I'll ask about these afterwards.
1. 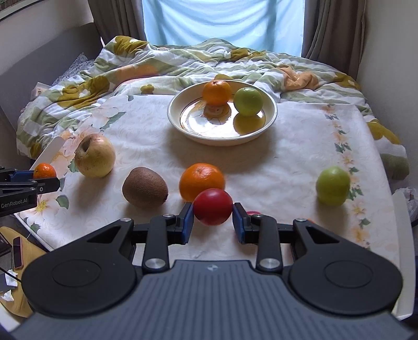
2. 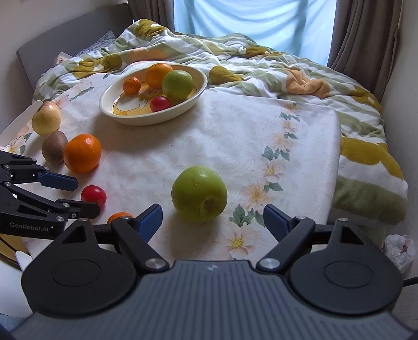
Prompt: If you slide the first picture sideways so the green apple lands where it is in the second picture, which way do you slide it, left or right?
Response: Left.

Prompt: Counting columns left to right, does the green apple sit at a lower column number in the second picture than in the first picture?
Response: Yes.

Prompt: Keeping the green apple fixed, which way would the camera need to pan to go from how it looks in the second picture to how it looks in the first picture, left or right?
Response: Left.

